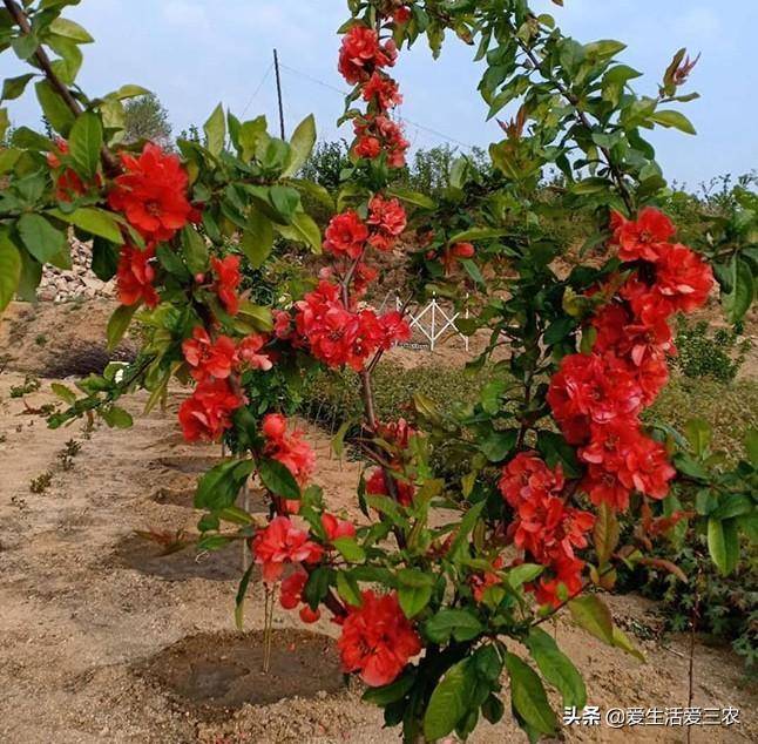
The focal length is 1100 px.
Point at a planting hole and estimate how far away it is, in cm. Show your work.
Pixel: (241, 669)
Edge pixels: (142, 676), (337, 664)
Apparent size = √((337 − 142)² + (676 − 664)²) = 195 px
Actual size ≈ 46.0 cm
Depth = focal length × actual size ÷ apparent size = 1100 × 46.0 ÷ 195 = 259.5 cm
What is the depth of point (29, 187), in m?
1.296
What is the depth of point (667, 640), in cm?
302.0
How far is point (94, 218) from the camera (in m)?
1.301
